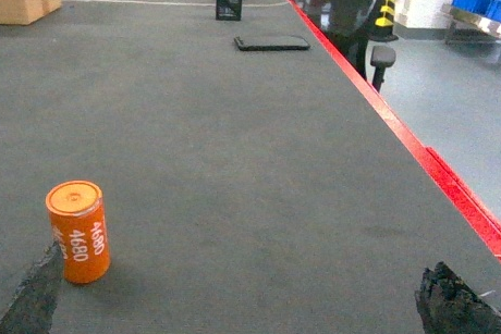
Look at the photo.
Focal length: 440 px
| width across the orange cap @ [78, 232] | 4 cm |
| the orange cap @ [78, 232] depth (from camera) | 35 cm |
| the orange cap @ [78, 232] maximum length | 9 cm |
